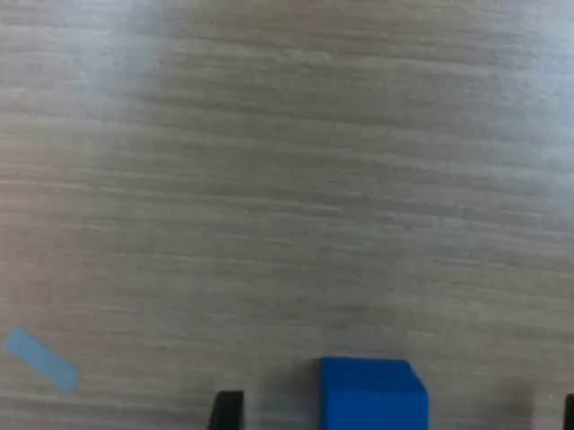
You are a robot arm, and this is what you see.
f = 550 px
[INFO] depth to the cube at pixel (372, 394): 5 in.
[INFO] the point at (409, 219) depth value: 6 in.
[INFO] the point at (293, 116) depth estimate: 6 in.
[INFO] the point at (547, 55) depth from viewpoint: 6 in.
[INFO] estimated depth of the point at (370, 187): 6 in.
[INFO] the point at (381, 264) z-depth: 6 in.
